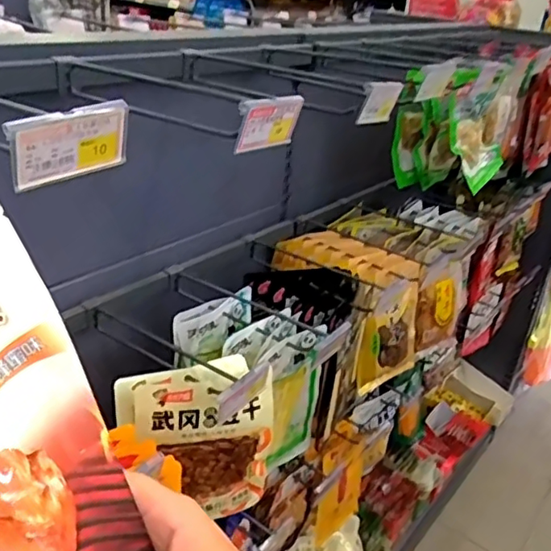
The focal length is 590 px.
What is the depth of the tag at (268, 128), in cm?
51.8
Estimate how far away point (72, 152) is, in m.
0.375
